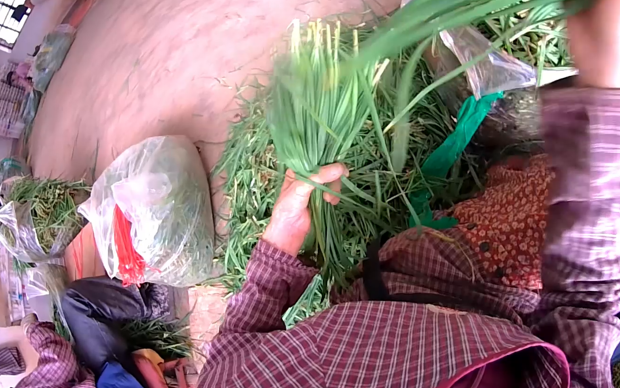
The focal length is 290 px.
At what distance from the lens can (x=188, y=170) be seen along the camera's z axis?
0.828 meters

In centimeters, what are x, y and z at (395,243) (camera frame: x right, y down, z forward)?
(13.1, 7.4, 42.5)

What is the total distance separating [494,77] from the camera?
1.166ft

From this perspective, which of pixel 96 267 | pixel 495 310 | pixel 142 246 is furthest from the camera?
pixel 96 267

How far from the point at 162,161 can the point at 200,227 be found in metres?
0.238

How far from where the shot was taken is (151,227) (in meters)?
0.662

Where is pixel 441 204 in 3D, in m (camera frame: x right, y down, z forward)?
(0.309, 0.021, 0.631)

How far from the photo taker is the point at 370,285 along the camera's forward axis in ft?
1.310

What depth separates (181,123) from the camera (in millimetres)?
1202

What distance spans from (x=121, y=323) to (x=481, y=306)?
3.948 ft

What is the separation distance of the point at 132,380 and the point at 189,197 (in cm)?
62.6

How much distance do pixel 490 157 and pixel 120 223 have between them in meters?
1.079

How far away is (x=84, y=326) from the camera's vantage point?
0.640 metres

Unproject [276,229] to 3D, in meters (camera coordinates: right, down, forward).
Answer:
(-0.043, 0.046, 0.376)

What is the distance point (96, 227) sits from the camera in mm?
781

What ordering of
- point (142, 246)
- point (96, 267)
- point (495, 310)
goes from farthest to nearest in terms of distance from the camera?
point (96, 267)
point (142, 246)
point (495, 310)

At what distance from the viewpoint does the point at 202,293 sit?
985 millimetres

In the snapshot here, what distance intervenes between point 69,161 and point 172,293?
1788mm

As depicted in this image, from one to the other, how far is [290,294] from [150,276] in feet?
1.882

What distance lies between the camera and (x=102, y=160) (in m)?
1.478

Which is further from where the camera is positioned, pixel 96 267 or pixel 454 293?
pixel 96 267

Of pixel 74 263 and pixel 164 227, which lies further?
pixel 74 263

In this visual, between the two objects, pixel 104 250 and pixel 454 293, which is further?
pixel 104 250
